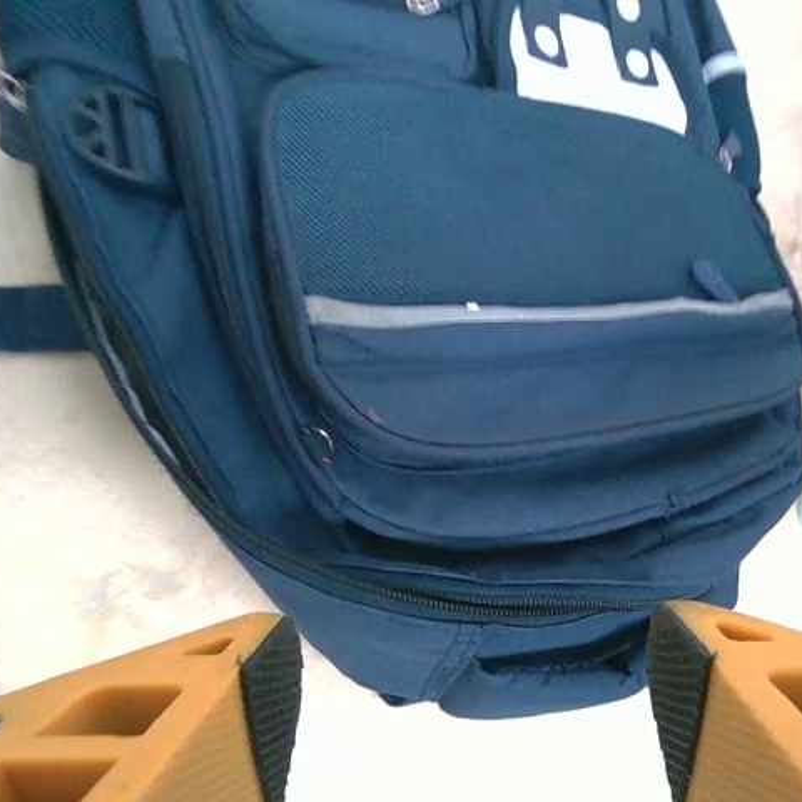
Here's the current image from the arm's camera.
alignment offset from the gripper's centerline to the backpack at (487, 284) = 0 cm to the right, 1 cm up
